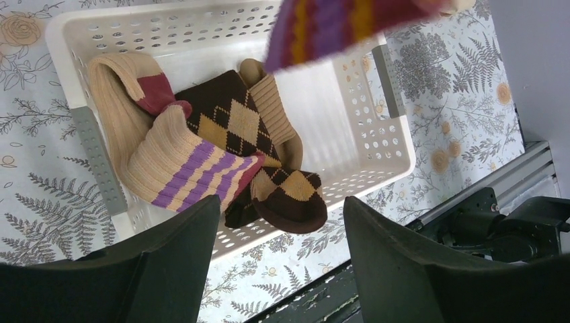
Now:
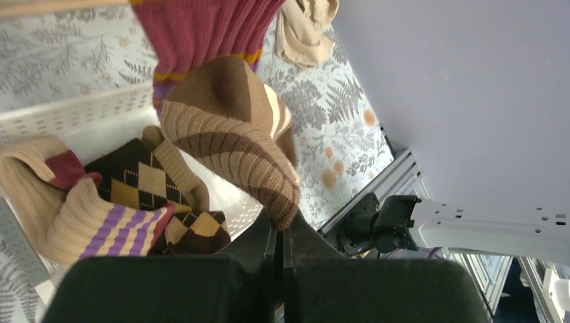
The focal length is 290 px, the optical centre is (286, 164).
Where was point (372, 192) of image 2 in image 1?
[490, 187]
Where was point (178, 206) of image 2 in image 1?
[267, 159]
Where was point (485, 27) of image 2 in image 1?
out of view
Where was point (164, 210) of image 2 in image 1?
[255, 159]
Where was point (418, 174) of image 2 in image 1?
[553, 177]
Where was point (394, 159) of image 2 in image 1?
[524, 151]
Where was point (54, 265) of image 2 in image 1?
[134, 197]
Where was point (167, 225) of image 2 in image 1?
[254, 177]
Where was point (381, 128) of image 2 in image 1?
[515, 110]
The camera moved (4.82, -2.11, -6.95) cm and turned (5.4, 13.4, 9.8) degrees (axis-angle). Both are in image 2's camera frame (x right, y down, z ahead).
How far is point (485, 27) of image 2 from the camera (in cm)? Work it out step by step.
Match in image 1: out of view, so can't triangulate
Depth by eye: about 54.9 cm
